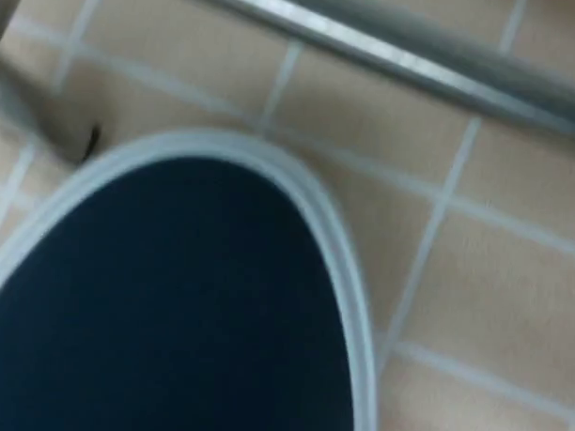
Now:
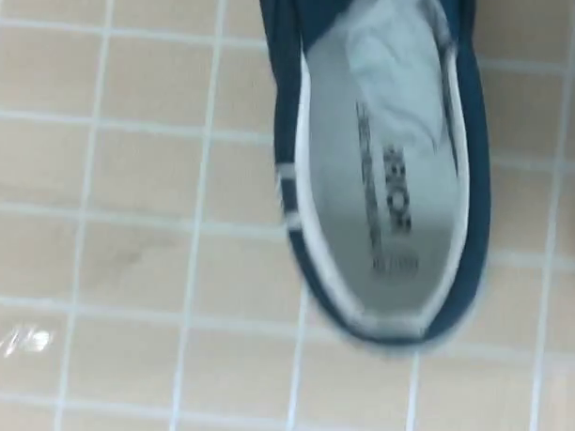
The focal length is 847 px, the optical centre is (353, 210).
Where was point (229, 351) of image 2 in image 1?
out of view
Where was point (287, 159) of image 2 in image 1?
out of view
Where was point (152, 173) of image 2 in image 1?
out of view
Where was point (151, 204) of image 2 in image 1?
out of view
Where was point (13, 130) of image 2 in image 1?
out of view
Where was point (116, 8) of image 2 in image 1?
out of view
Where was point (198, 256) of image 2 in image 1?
out of view
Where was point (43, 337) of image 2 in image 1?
out of view
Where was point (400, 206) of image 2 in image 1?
out of view
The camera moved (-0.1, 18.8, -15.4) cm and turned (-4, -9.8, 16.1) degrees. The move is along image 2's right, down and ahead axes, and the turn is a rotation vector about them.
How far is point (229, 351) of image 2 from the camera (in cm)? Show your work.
Match in image 1: out of view, so can't triangulate
Depth ≈ 34.7 cm
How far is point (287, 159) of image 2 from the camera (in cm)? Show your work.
Match in image 1: out of view, so can't triangulate
Depth ≈ 28.2 cm
